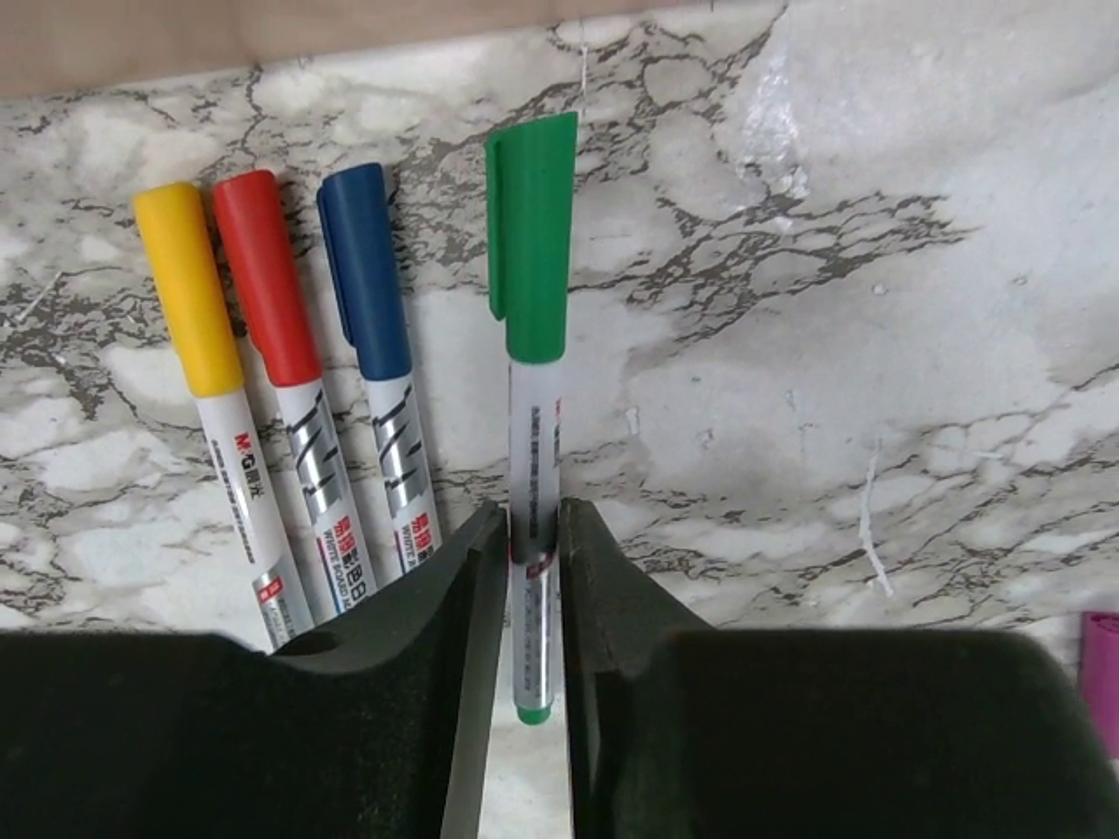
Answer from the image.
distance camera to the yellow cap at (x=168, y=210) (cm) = 13
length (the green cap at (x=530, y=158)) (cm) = 4
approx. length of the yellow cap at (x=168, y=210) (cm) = 4
